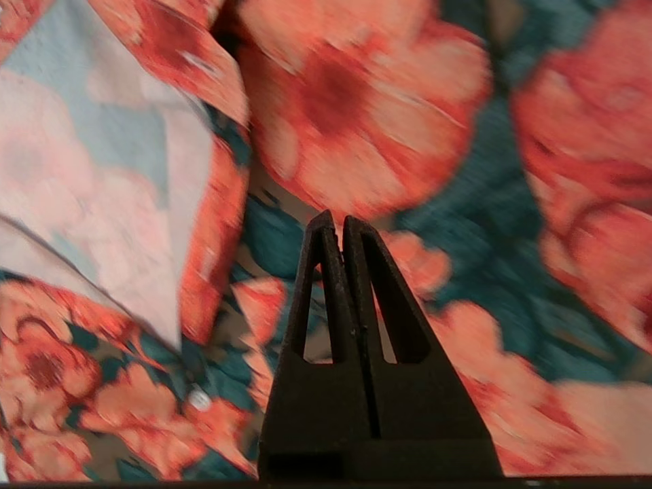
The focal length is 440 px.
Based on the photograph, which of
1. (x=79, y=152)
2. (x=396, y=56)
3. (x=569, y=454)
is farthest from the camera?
(x=79, y=152)

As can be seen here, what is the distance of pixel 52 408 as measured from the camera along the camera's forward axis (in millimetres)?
329

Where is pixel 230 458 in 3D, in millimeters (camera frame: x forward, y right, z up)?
(283, -63, -142)

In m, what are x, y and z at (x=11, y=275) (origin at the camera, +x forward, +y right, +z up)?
(0.283, -0.214, -0.021)

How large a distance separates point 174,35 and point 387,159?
0.097 metres

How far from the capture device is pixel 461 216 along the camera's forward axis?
0.169m

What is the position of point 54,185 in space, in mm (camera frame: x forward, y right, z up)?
(250, -162, 36)

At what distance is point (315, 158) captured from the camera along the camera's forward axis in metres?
0.185

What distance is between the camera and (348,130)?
0.553 ft

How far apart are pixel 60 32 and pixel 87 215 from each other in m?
0.099

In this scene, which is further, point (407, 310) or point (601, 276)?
point (601, 276)

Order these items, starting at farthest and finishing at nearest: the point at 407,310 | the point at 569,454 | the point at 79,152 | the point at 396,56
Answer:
the point at 79,152 → the point at 569,454 → the point at 396,56 → the point at 407,310

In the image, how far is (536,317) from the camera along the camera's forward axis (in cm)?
17.2

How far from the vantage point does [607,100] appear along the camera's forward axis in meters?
0.137

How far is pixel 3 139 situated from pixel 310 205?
201mm

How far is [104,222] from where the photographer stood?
0.818ft

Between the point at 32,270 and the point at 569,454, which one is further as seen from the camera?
the point at 32,270

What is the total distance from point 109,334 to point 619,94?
0.952 ft

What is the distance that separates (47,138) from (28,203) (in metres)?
0.048

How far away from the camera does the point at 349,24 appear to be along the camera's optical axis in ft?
0.481

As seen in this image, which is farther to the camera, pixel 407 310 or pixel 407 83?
pixel 407 83

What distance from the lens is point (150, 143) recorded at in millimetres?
218

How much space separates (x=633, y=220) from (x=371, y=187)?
0.092 m
